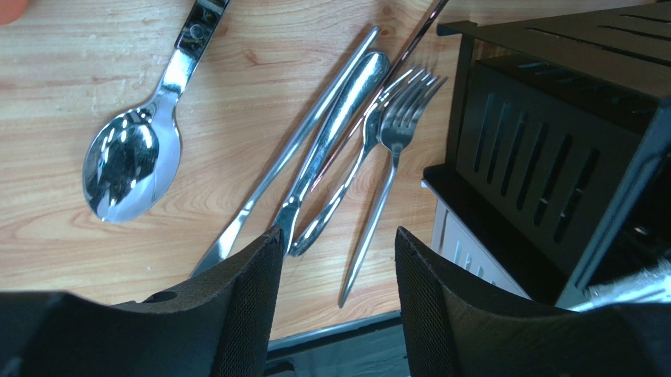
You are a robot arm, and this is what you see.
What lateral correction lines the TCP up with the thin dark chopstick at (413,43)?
43 millimeters right
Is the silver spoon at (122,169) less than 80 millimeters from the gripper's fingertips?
no
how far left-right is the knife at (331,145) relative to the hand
6 millimeters left
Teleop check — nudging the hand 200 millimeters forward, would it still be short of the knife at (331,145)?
no
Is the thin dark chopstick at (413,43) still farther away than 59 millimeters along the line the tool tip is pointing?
yes
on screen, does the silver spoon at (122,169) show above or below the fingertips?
above
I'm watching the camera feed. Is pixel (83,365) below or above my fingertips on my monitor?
below
